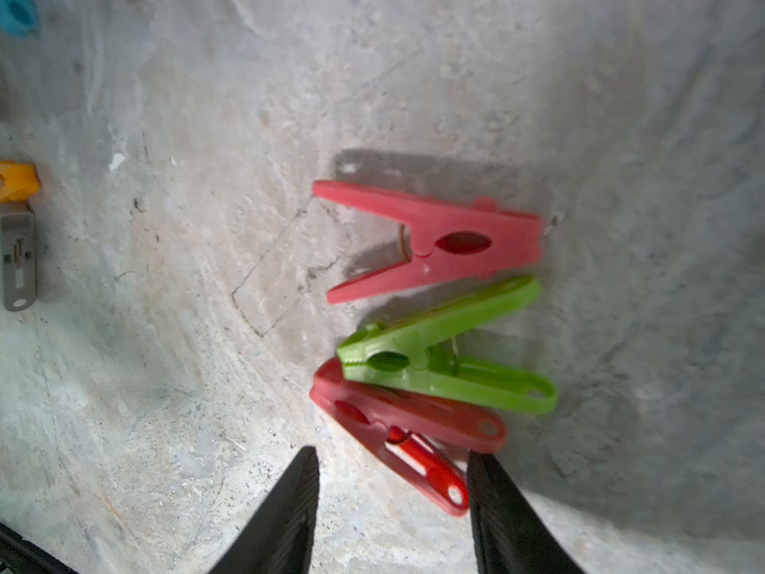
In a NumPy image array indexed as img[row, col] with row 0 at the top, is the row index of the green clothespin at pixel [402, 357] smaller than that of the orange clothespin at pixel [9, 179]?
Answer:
No
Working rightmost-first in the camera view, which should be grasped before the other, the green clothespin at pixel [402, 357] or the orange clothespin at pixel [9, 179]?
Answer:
The green clothespin
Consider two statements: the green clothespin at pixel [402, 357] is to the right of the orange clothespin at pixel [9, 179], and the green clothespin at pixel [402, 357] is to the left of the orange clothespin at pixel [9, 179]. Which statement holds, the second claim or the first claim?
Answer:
The first claim
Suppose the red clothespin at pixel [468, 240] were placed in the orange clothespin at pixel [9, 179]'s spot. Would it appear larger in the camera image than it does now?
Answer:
No
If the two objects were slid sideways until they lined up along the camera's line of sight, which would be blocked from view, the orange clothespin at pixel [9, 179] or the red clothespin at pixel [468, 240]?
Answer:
The orange clothespin
